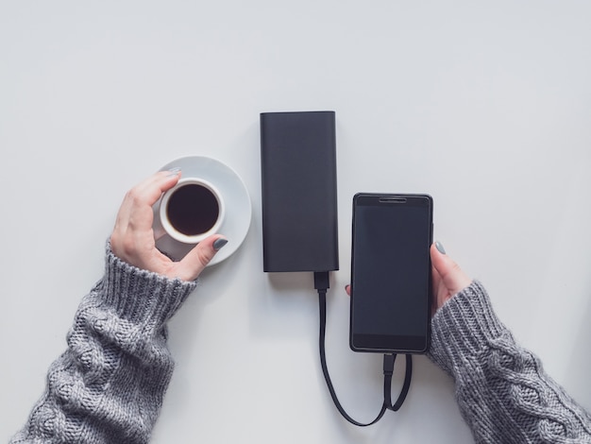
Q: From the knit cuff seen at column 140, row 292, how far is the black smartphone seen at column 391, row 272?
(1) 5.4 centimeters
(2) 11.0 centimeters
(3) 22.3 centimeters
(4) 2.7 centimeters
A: 3
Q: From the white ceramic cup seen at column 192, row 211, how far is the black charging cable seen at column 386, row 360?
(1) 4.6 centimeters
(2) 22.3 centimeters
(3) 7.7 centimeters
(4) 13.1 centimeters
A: 2
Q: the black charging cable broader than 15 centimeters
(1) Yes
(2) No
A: 2
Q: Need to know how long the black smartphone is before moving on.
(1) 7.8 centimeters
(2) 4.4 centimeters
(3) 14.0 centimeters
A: 3
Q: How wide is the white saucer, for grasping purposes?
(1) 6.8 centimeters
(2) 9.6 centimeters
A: 2
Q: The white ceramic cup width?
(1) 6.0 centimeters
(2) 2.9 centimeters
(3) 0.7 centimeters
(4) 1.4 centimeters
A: 1
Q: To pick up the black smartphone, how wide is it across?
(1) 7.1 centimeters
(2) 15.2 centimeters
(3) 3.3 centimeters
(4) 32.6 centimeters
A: 1
